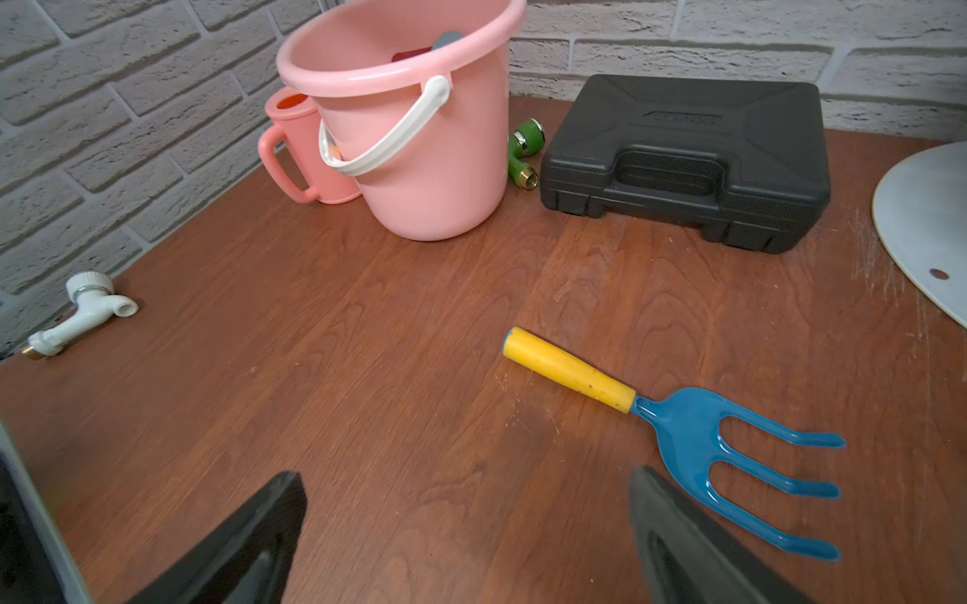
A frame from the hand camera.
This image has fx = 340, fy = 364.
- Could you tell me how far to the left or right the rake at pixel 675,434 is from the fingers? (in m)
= right by 0.14
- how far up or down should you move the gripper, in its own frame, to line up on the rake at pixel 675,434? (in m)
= down by 0.09
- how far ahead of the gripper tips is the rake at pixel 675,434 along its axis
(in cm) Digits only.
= 11
